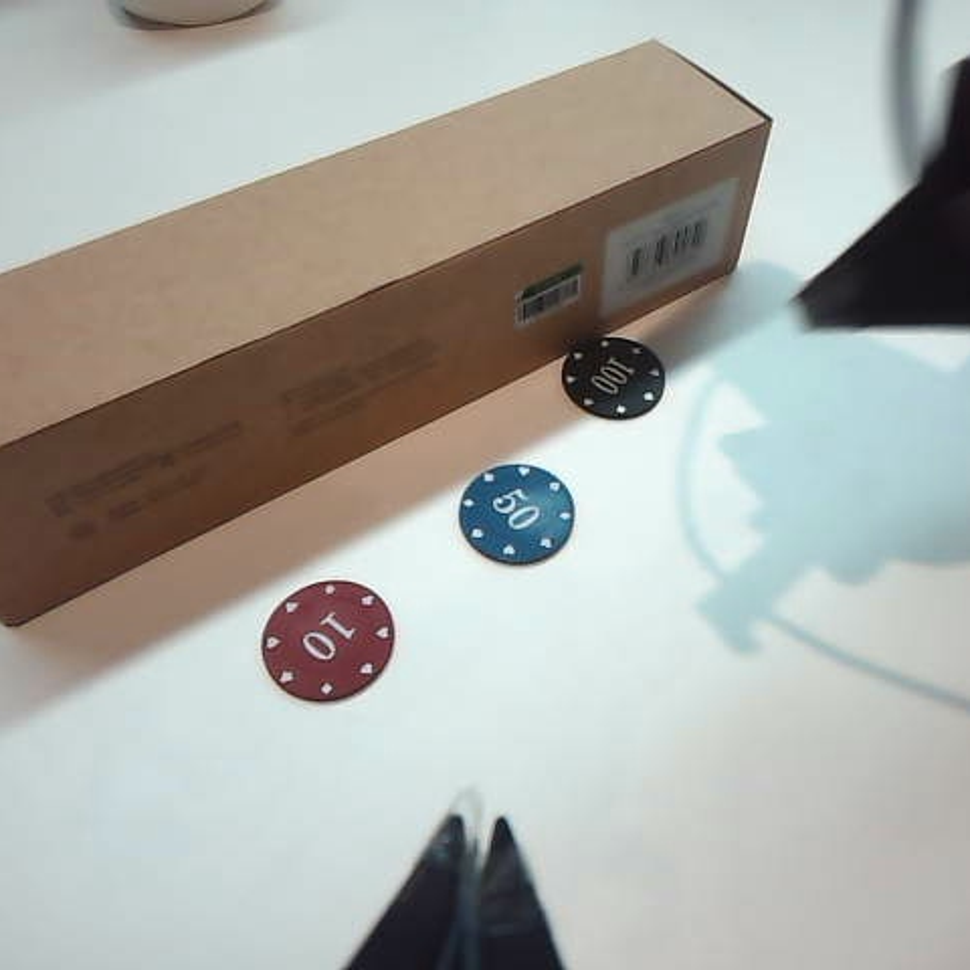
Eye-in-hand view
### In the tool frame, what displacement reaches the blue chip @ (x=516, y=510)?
Left by 8 millimetres; down by 75 millimetres; forward by 197 millimetres.

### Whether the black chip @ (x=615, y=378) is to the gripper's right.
Yes.

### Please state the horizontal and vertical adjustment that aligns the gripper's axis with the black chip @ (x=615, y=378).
Right by 26 millimetres; down by 50 millimetres.

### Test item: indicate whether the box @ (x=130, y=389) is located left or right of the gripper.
Left.

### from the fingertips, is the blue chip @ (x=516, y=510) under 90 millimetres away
No.

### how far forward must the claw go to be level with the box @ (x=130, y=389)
158 millimetres.

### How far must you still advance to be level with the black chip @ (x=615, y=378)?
252 millimetres.

